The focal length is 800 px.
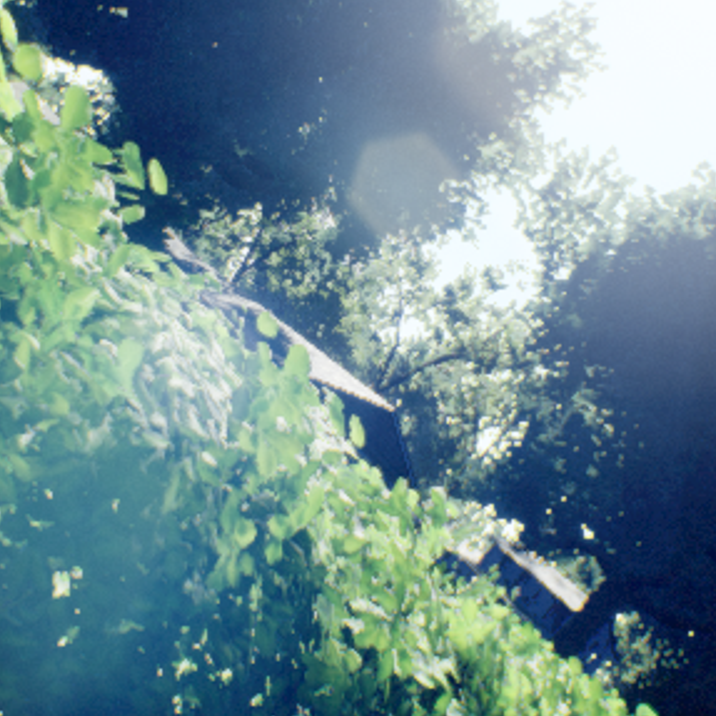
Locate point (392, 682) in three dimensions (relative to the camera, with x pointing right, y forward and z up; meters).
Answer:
(0.08, 2.22, -0.83)

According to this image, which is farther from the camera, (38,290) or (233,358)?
(233,358)

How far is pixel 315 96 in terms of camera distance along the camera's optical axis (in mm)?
35551

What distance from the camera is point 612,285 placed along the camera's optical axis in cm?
2662

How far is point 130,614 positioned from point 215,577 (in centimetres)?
132

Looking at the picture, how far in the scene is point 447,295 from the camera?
62.0 m

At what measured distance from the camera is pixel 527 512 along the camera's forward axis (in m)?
64.1

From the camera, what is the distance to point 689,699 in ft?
95.2

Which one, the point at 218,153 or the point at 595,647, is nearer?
the point at 218,153

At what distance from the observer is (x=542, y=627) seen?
73516 mm

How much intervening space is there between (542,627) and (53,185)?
77.6 metres

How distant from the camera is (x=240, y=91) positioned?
3688 cm

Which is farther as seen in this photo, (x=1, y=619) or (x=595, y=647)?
(x=595, y=647)

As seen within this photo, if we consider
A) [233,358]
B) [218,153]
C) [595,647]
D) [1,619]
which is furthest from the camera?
[595,647]

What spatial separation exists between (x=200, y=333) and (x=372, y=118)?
34.0 meters

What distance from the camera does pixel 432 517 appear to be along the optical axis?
2.13 m

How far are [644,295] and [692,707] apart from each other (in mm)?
13791

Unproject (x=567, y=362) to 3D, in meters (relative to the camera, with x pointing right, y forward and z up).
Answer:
(8.59, 33.86, 0.00)

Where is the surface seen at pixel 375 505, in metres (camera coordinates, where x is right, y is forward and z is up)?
(0.04, 2.03, -0.35)

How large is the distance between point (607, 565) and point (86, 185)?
67986mm

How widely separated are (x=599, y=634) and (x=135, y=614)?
83161 millimetres

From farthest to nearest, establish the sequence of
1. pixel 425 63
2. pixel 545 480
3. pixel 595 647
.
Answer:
pixel 595 647 > pixel 545 480 > pixel 425 63

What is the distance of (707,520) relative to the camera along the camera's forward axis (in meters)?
24.1
